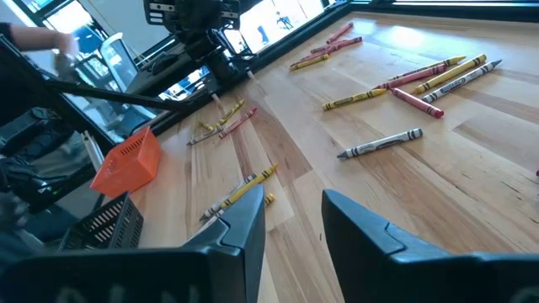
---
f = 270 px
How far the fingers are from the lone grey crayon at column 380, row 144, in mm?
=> Approx. 217 mm.
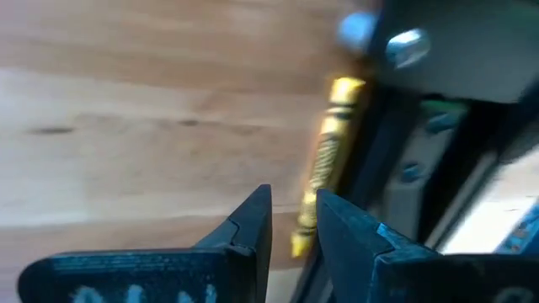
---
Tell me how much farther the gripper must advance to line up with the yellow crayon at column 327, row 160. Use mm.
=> Approx. 14 mm.
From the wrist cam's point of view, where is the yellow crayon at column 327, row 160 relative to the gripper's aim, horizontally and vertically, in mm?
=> Right: 13 mm / up: 11 mm.
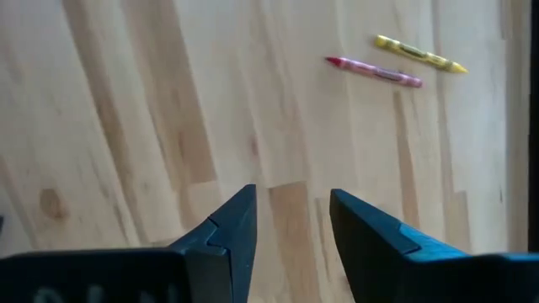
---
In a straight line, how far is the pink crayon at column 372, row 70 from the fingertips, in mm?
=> Approx. 190 mm.
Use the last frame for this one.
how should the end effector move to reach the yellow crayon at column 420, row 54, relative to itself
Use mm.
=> Right: 126 mm / up: 52 mm / forward: 174 mm.
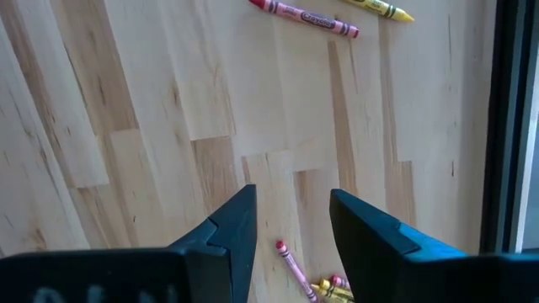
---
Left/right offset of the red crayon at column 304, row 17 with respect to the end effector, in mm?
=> Right: 14 mm.
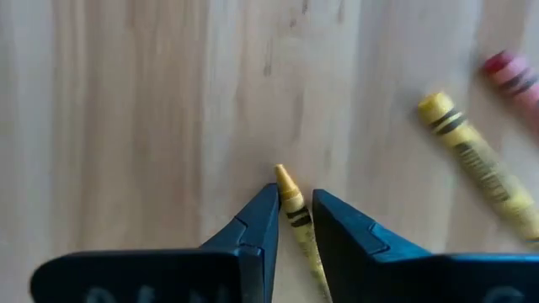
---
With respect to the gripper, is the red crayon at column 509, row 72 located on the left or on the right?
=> Right.
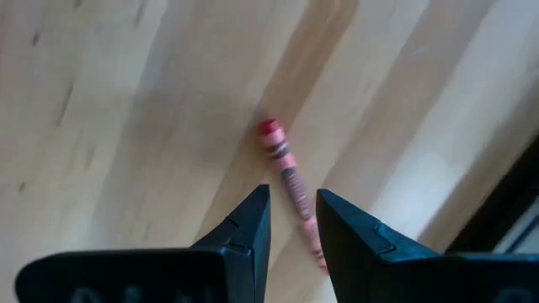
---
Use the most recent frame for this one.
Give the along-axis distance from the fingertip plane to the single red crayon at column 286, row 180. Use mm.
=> Approx. 18 mm.
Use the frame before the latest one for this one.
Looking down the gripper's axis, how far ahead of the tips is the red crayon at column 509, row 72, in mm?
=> Approx. 6 mm.
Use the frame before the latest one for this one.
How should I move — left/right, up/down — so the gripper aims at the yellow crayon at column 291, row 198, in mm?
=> Left: 4 mm / up: 4 mm.
